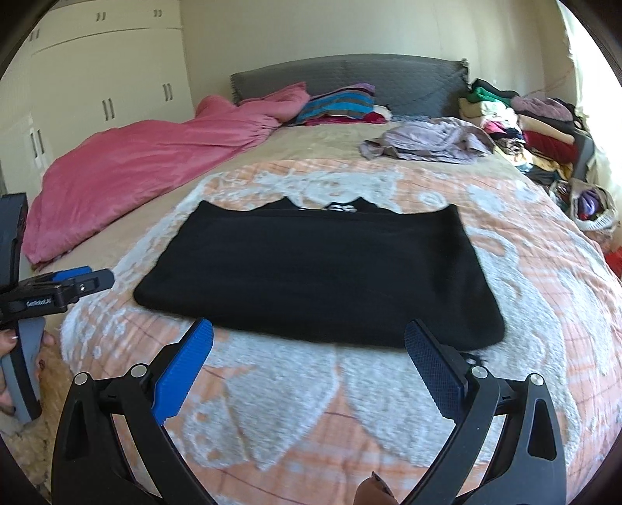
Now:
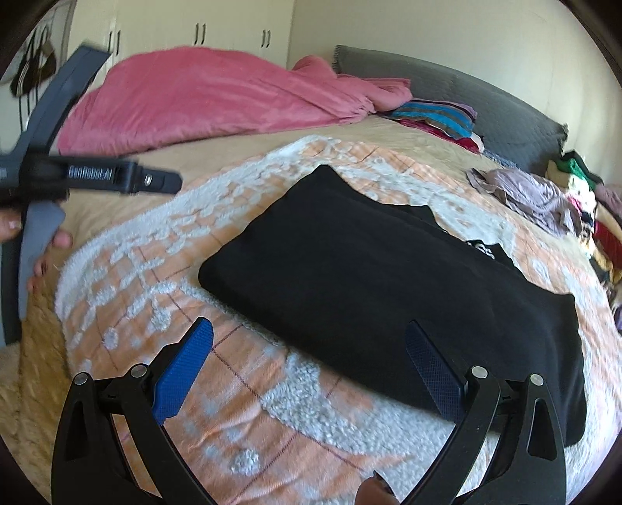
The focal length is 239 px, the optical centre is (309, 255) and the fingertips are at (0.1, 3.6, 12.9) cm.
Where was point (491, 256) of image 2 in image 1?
[350, 211]
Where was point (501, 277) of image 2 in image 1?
[357, 223]
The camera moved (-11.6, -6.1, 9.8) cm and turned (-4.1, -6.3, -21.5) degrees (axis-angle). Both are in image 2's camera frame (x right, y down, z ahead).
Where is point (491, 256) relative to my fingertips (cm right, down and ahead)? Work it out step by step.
Same point in image 1: (350, 211)
Lens distortion: too large to triangulate
Depth by eye: about 24.1 cm
Right of the camera: about 23.3 cm
Down from the camera: about 0.2 cm
From the fingertips = (right, down, depth) - fingertips = (23.3, 0.2, 24.1) - (0.1, 3.6, 12.9) = (23.2, -3.4, 11.2) cm
If I closed now, would that point be between the fingertips? no
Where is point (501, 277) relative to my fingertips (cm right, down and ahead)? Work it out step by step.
Same point in image 1: (357, 223)
Lens distortion: too large to triangulate
Depth by eye: about 21.7 cm
Right of the camera: about 23.1 cm
Down from the camera: about 2.7 cm
From the fingertips = (right, down, depth) - fingertips = (23.1, 2.7, 21.7) - (0.1, 3.6, 12.9) = (23.0, -0.9, 8.8) cm
If I closed now, would that point be between the fingertips? no
